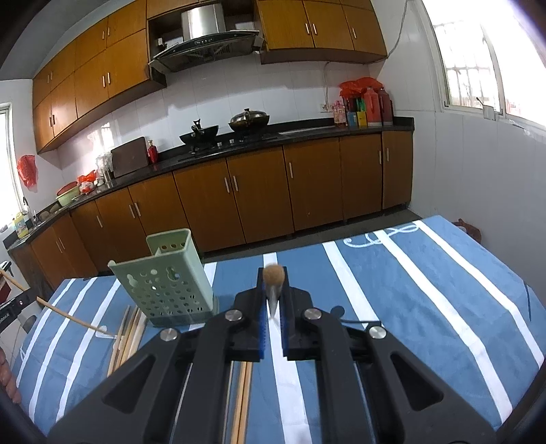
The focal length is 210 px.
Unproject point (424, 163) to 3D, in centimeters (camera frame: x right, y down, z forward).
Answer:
(128.3, -49.8, 137.1)

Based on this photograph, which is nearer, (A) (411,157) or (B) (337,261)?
(B) (337,261)

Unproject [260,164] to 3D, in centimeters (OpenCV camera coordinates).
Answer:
(-7.4, -38.3, 135.5)

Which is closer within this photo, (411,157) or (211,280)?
(211,280)

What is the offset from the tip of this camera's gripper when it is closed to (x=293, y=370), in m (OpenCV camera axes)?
(0.025, 0.147, 0.085)

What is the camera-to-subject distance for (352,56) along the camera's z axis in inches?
54.41

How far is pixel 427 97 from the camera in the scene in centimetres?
107.6

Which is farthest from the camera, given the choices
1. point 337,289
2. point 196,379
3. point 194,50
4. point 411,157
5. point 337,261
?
point 411,157

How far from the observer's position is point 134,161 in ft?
5.289

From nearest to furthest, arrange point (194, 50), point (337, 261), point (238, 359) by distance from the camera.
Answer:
point (238, 359) < point (337, 261) < point (194, 50)

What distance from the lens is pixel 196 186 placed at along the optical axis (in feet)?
4.399

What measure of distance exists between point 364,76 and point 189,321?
241.6 cm

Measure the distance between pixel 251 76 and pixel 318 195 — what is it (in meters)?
1.230

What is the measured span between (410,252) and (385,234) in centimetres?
8.8

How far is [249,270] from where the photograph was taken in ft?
1.350

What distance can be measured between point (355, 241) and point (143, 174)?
4.828 feet

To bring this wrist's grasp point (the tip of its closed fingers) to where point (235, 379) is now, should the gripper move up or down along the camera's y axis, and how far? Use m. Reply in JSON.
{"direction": "down", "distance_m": 0.162}

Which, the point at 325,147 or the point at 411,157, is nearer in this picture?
the point at 325,147

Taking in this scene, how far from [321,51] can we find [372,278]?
1.804 meters

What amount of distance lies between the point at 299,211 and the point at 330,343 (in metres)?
1.510

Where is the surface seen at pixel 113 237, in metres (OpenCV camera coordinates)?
(-1.310, 0.120, 1.369)

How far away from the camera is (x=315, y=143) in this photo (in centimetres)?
134.7

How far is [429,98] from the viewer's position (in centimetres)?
105.6

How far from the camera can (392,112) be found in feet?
5.050

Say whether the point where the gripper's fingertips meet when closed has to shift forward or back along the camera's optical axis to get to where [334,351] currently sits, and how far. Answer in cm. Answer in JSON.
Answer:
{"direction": "back", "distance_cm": 7.6}

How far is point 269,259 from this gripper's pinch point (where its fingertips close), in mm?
311

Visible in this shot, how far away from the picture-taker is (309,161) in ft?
4.574
